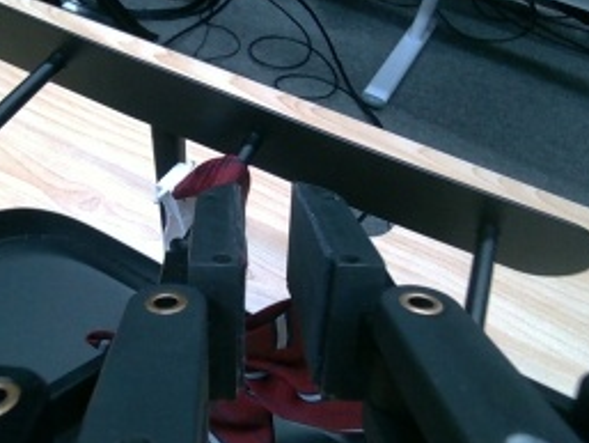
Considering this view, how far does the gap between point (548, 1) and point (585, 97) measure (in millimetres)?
387

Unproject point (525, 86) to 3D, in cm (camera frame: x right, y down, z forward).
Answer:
(66.4, -39.5, 154.2)

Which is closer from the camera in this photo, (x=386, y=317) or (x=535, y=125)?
(x=386, y=317)

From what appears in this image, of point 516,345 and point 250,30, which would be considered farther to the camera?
point 250,30

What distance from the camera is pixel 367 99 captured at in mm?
1394

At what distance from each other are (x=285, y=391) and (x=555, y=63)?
171.0 centimetres

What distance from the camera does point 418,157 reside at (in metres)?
0.405

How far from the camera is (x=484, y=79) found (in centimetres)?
153.6

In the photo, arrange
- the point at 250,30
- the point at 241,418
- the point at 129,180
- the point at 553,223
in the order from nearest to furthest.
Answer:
the point at 553,223
the point at 241,418
the point at 129,180
the point at 250,30

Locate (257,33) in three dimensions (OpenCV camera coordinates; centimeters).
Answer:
(-11.6, -58.4, 153.2)

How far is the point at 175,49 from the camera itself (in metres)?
1.438

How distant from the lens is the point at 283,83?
55.80 inches

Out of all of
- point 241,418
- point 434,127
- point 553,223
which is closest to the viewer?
point 553,223

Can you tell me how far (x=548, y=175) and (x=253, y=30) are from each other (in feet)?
3.008

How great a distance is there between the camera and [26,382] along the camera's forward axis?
0.055 m

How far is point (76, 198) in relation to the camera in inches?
13.14

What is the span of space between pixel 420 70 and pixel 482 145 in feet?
1.024

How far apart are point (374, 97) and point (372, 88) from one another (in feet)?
0.091

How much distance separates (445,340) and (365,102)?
139.4 cm

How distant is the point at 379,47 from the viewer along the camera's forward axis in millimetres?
1560

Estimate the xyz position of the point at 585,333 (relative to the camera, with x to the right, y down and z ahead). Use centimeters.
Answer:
(17.7, 6.9, 33.5)

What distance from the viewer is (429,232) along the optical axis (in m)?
0.145

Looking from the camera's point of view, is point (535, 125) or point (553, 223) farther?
point (535, 125)
